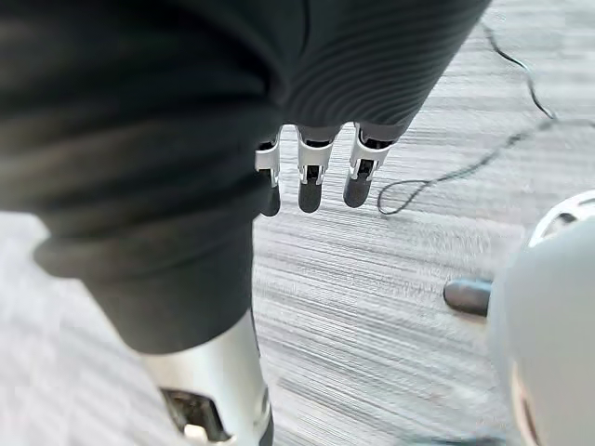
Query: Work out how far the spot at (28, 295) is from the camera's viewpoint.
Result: 1034 mm
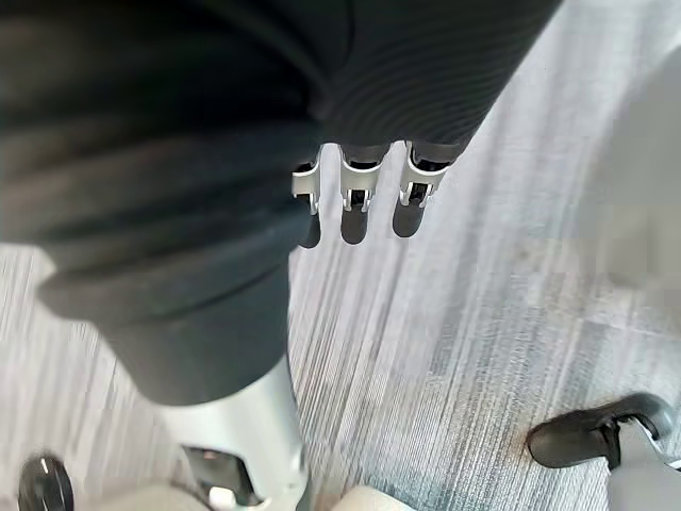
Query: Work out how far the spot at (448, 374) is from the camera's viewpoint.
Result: 532 mm
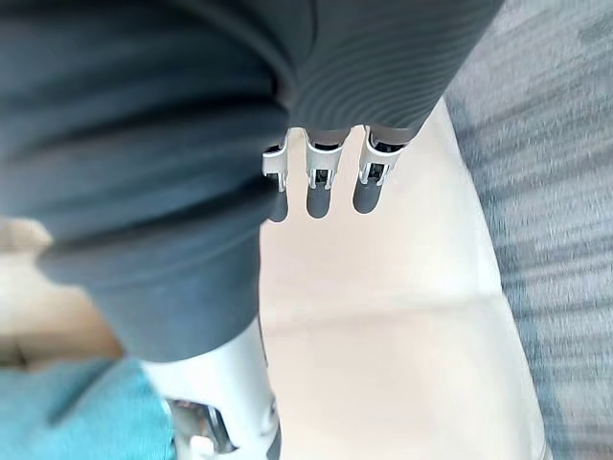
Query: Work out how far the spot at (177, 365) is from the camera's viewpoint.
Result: 70 mm
